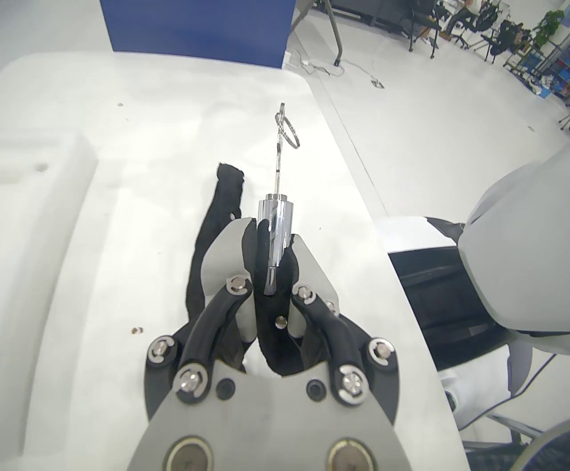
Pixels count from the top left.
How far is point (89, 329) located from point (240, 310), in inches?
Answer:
6.9 in
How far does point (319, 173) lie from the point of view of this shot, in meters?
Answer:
0.333 m
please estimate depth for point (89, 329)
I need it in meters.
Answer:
0.173 m
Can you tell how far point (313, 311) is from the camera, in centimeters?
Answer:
8.1 cm
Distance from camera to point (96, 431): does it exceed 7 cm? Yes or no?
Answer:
yes
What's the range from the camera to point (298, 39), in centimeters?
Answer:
221.1 cm
